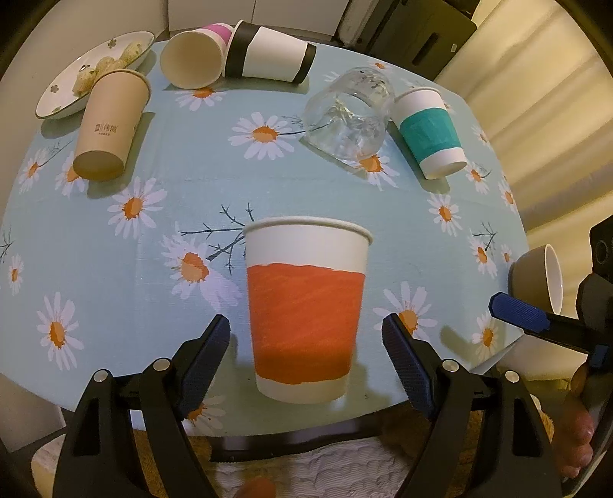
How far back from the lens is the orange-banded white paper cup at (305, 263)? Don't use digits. One hundred four millimetres
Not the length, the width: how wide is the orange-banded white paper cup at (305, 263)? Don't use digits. Fifty-six millimetres
